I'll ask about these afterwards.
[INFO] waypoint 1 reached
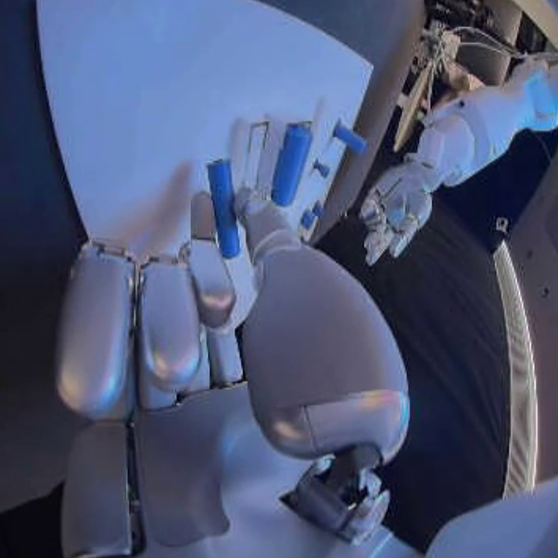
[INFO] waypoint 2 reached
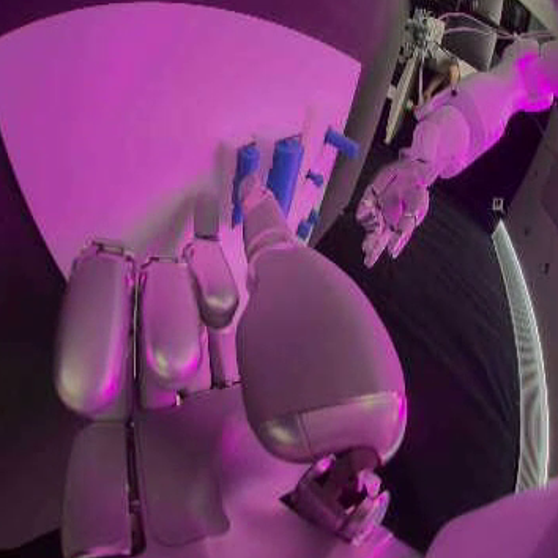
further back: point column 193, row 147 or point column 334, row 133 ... point column 334, row 133
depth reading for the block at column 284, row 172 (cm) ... 15.8
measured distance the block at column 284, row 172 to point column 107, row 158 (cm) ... 12.3
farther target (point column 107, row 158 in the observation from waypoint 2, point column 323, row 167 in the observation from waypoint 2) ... point column 323, row 167 in the observation from waypoint 2
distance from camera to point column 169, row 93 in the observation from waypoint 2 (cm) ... 7.8
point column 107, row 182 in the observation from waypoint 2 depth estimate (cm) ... 7.3
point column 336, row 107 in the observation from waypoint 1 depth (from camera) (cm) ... 23.6
